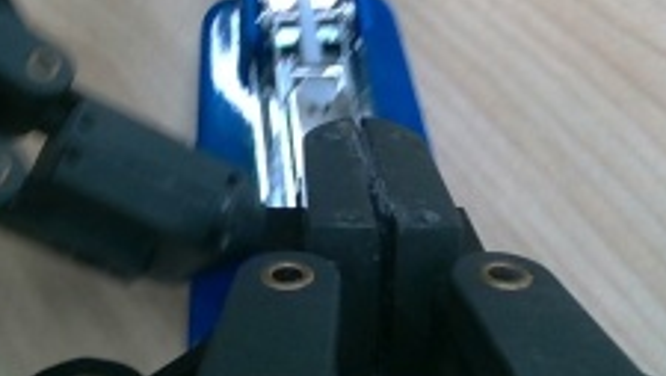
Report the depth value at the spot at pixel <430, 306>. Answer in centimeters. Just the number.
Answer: 9.4
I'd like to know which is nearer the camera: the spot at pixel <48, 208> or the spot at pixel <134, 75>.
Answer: spot at pixel <48, 208>
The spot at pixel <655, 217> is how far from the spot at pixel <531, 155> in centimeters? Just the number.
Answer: 3.1
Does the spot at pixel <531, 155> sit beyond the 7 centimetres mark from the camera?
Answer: Yes
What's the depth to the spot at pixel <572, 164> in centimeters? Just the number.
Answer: 15.7
